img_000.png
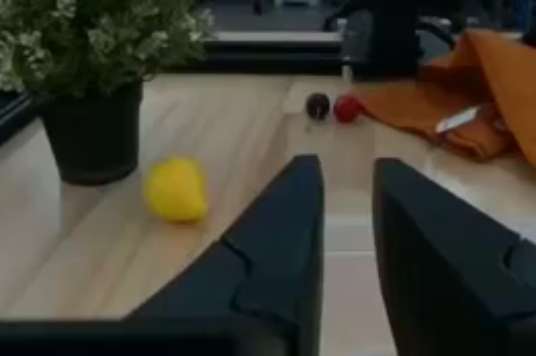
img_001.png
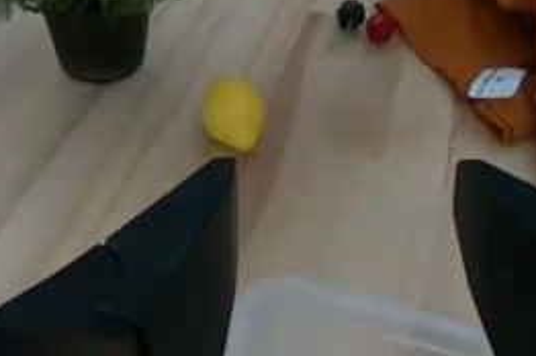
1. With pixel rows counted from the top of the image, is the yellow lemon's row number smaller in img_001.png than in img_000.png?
Yes.
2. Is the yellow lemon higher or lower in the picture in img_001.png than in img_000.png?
Higher.
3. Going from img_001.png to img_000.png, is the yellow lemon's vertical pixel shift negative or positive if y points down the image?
Positive.
